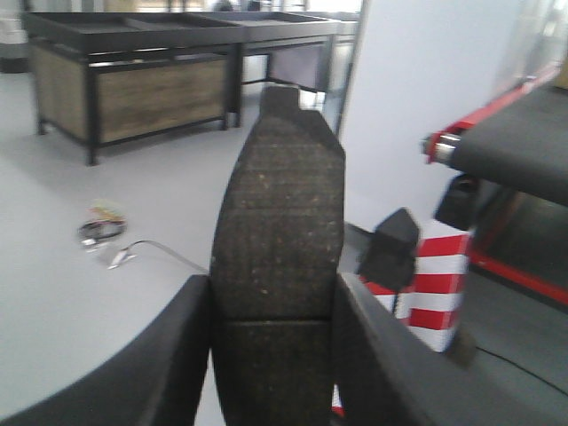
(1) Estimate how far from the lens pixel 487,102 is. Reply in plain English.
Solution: I'd estimate 5.1 feet.
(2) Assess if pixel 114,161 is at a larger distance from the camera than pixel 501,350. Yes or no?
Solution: yes
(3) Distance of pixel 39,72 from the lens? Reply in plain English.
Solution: The depth is 8.7 feet.
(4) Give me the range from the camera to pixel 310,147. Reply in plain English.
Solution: I'd estimate 0.4 feet.
